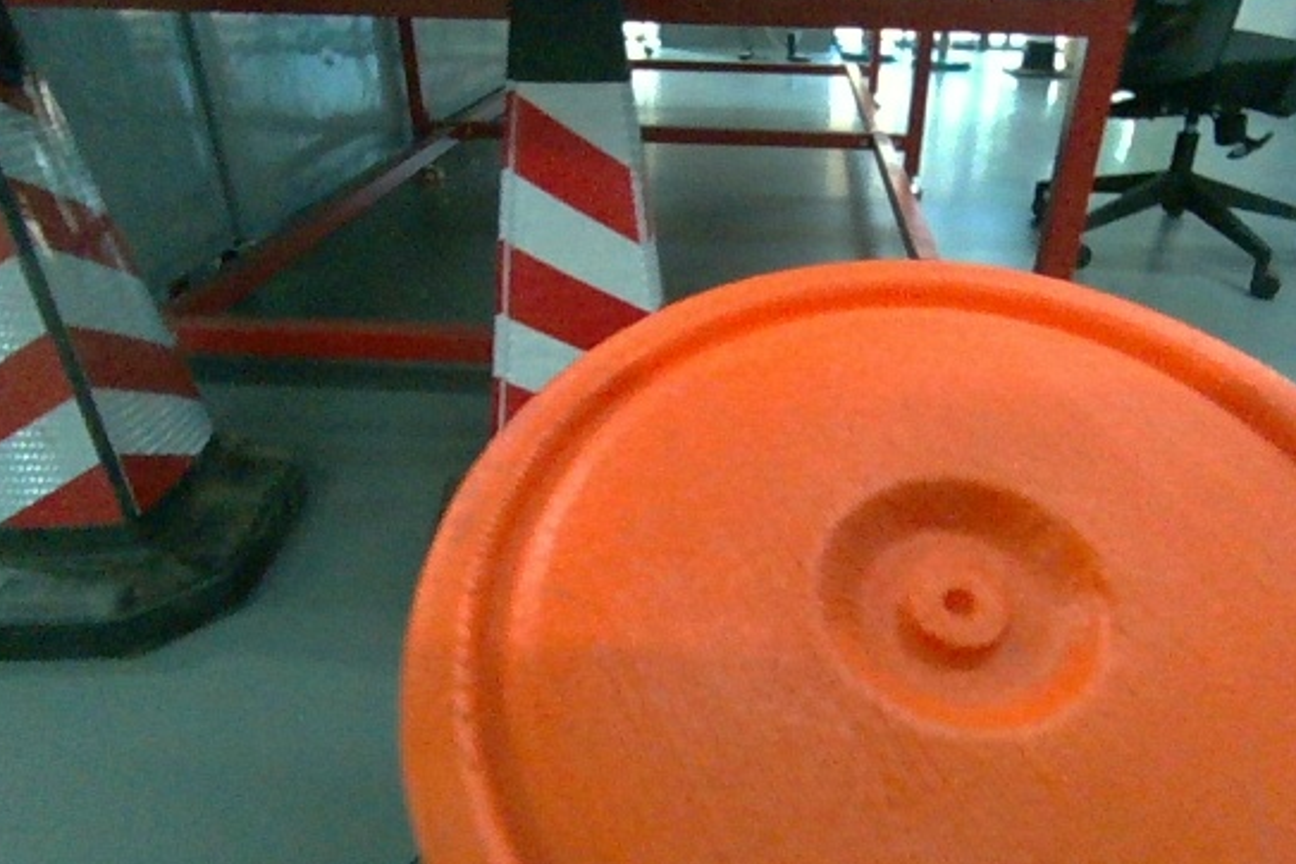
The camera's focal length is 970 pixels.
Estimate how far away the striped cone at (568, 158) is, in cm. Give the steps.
Real size ≈ 11.7 cm
Endpoints: (504, 158), (638, 158)
Apparent size = 638 - 504 = 134 px
Distance = focal length × real size / apparent size = 970 × 11.7 / 134 = 84.7 cm
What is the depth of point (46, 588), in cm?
92.7
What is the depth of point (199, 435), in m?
1.066
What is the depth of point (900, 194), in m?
1.941
